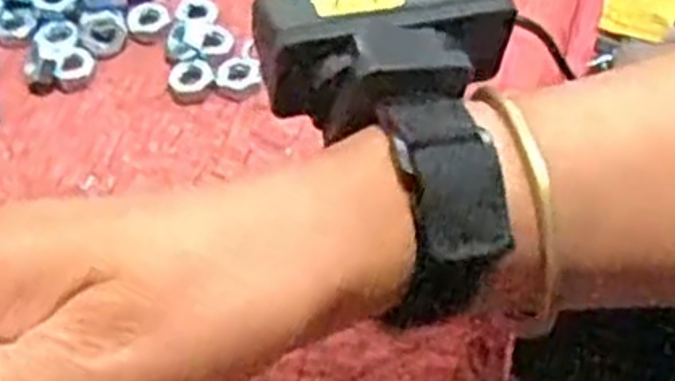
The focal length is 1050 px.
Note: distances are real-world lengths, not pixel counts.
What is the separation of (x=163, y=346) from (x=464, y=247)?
0.073m

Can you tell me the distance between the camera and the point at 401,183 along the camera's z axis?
0.840 ft

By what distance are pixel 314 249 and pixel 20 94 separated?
210mm

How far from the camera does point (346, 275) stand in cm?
24.5

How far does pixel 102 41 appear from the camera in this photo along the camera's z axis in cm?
42.4

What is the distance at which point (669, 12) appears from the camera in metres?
1.012

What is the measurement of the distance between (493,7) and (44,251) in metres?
0.136

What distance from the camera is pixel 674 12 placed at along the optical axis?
3.335ft

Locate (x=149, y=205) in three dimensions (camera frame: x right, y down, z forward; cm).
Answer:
(-4.5, 0.4, 25.7)

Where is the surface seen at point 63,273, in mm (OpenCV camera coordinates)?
(-59, 18, 235)

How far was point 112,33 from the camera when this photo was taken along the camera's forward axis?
425 millimetres

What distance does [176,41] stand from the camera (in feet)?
1.384

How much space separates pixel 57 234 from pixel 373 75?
0.286ft

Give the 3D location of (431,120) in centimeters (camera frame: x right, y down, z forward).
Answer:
(2.4, -1.8, 26.5)

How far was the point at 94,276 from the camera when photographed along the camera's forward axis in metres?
0.232

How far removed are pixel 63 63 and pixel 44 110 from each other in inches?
0.85

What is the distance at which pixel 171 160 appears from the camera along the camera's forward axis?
15.54 inches
